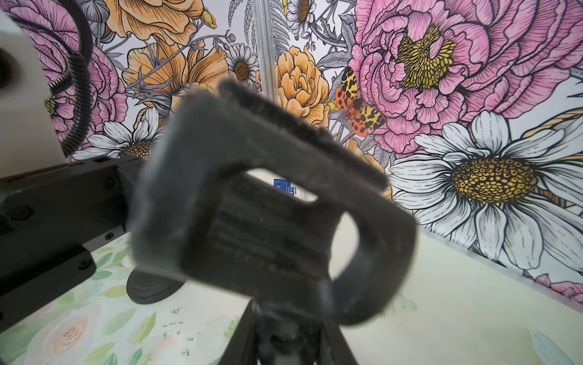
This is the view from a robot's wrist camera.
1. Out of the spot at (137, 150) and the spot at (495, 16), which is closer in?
the spot at (495, 16)
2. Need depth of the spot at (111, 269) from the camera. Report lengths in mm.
around 410mm
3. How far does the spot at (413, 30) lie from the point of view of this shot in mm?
around 361mm
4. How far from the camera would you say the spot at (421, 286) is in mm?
around 338mm
